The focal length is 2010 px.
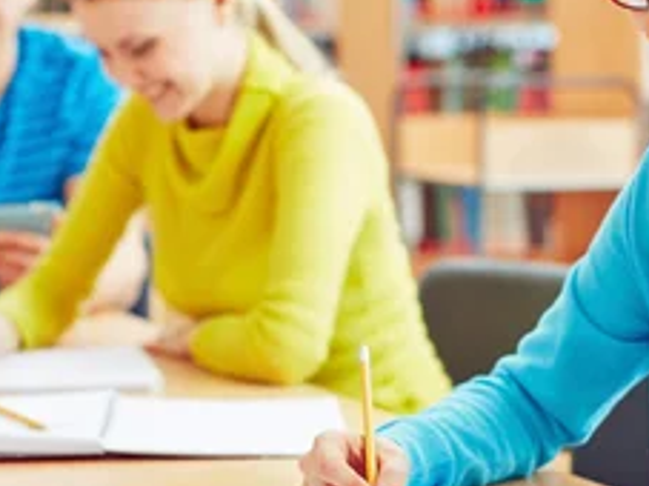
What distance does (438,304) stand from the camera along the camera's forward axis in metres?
2.35

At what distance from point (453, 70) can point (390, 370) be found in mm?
4199

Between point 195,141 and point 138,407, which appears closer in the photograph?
point 138,407

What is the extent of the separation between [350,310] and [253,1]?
39 cm

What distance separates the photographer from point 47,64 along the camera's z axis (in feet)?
9.95

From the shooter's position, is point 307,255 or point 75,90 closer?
point 307,255

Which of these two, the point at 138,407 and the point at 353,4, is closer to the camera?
the point at 138,407

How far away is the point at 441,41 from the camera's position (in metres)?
6.91

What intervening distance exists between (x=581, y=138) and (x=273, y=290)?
2.88 metres

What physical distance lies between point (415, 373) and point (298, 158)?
0.94ft

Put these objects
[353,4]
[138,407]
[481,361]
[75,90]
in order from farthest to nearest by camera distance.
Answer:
[353,4] > [75,90] > [481,361] > [138,407]

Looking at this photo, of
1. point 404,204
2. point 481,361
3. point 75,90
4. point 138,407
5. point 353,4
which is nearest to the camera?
point 138,407

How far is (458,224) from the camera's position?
595cm

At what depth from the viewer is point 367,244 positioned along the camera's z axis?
2.31 m

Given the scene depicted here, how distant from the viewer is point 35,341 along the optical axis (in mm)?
2378

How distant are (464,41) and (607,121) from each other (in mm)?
1930

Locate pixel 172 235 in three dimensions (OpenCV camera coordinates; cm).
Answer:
(-18, -1, 243)

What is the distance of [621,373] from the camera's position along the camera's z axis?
1638mm

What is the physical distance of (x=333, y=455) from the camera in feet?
4.55

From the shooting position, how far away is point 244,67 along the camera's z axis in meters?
2.35

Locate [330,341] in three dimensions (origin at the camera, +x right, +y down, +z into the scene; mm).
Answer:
(7, 110, 2253)

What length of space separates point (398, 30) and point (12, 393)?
4228 mm

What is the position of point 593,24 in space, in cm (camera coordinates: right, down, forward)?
(72, -59, 537)
